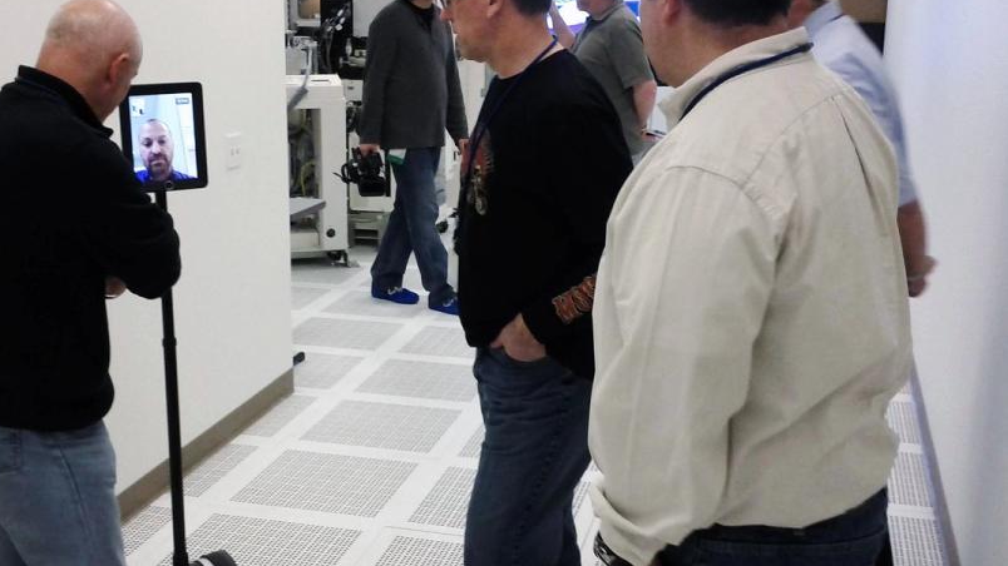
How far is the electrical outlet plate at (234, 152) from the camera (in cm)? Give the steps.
Opposite edges: (233, 132), (232, 171)
Actual size: about 13.4 cm
Size in the image = sqrt((233 - 232)^2 + (171 - 132)^2) = 39 px
Focal length: about 1110 px
Depth = focal length * actual size / size in the image = 1110 * 13.4 / 39 = 381.4 cm
